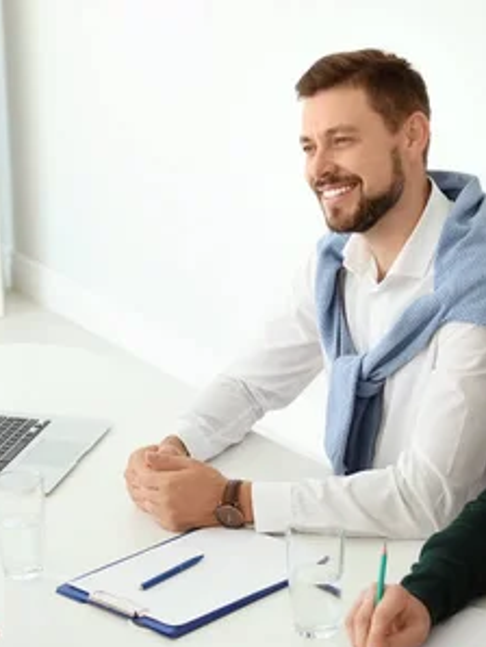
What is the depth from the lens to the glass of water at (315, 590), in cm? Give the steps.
Edge pixels: (315, 530), (315, 638)
Real size parallel to the image plane ~ 13.3 cm
Size in the image = 638 - 530 = 108 px
Focal length ~ 1560 px
Distance from the camera = focal length * real size / size in the image = 1560 * 13.3 / 108 = 192.1 cm
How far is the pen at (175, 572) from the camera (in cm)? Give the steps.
Edge pixels: (140, 588), (203, 556)
Real size parallel to the image plane ~ 9.4 cm
Size in the image = sqrt((203 - 140)**2 + (588 - 556)**2) = 71 px
Distance from the camera = focal length * real size / size in the image = 1560 * 9.4 / 71 = 206.5 cm
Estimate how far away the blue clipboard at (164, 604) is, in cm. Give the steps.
Edge pixels: (57, 592), (285, 538)
Real size parallel to the image plane ~ 29.4 cm
Size in the image = sqrt((285 - 57)**2 + (592 - 538)**2) = 234 px
Distance from the camera = focal length * real size / size in the image = 1560 * 29.4 / 234 = 196.0 cm
